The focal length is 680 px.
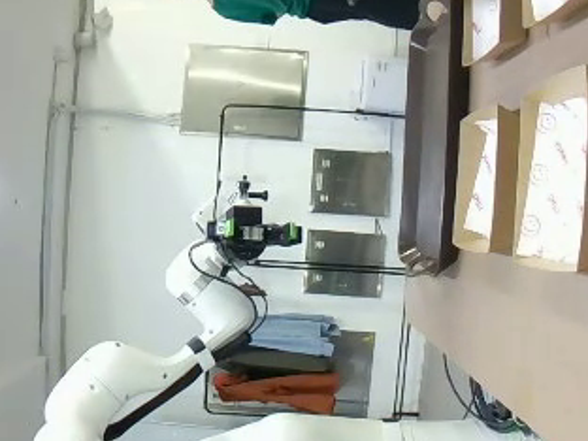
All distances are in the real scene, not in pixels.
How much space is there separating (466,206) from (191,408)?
382.7cm

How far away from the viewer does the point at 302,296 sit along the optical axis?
4.297 m

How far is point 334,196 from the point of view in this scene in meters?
4.360

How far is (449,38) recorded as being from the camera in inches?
33.00

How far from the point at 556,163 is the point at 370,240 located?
381.5 centimetres

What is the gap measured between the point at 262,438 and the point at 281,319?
329.9 cm

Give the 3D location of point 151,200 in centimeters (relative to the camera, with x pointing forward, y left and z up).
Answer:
(443.3, 93.3, 13.8)

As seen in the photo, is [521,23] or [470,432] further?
[470,432]

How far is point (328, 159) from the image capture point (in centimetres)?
439.7

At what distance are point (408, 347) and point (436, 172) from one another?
11.414 feet

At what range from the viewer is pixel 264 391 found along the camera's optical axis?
4.156m

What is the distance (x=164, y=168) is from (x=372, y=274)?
1.518 meters

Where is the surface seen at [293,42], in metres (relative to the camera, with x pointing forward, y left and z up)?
(4.556, 0.002, 1.215)

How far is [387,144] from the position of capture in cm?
441.0

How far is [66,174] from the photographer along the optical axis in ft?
14.575

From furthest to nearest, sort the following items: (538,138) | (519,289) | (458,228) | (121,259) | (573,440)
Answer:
(121,259) → (458,228) → (519,289) → (538,138) → (573,440)

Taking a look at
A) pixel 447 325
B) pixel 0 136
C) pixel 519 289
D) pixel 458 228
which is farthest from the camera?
pixel 0 136

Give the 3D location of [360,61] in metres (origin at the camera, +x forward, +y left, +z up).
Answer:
(4.509, -0.450, 1.074)

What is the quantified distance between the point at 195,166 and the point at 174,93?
53.8 cm

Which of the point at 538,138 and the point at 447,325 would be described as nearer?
the point at 538,138

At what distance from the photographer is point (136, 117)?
14.810ft

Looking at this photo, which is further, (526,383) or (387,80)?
(387,80)

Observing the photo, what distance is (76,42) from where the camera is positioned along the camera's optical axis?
4529 millimetres
